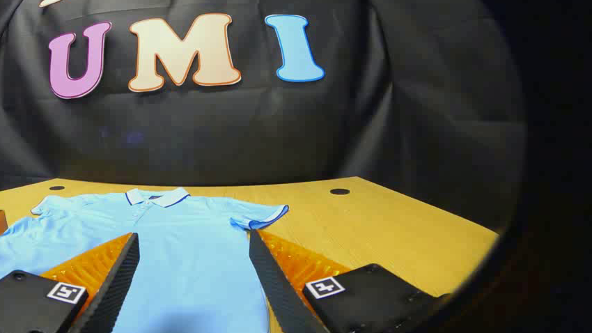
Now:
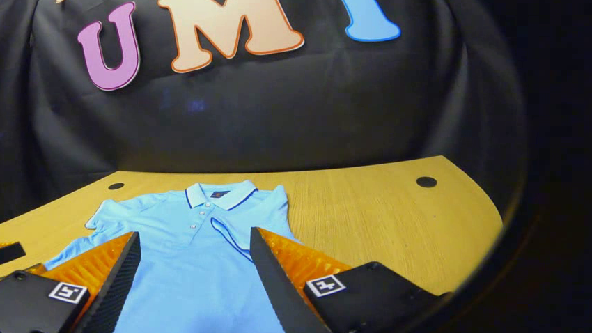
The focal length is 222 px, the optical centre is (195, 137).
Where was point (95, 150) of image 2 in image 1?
[38, 155]
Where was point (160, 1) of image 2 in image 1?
[132, 26]
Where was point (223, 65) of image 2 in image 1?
[171, 90]
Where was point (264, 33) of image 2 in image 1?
[210, 68]
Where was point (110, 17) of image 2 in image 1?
[85, 32]
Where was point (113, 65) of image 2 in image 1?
[76, 75]
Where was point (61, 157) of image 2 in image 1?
[3, 156]
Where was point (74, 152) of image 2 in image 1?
[17, 153]
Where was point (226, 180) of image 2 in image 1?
[159, 188]
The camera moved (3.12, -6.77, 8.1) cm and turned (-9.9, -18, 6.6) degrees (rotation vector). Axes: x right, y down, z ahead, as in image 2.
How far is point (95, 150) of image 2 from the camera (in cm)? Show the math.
In image 1: (38, 155)
Lens distortion: too large to triangulate
Depth by eye ≈ 79.7 cm
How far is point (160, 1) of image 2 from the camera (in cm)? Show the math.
In image 1: (132, 26)
Lens distortion: too large to triangulate
Depth by eye ≈ 55.9 cm
